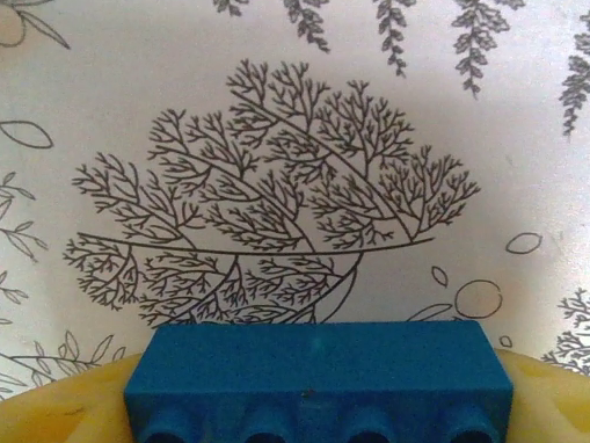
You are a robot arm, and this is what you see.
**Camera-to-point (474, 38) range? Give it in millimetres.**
Depth: 69 millimeters.

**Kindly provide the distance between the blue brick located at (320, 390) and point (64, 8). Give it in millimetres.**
I get 74 millimeters.

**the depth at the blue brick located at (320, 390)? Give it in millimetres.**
The blue brick located at (320, 390) sits about 75 millimeters away.

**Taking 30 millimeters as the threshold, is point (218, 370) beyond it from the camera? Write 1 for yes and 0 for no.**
1

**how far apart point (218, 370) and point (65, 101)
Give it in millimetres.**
Around 53 millimeters, point to point.

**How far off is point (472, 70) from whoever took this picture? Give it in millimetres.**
I'd estimate 71 millimeters.

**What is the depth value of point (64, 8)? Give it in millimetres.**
That's 71 millimeters.

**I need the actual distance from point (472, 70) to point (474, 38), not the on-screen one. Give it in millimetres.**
Somewhere around 5 millimeters.

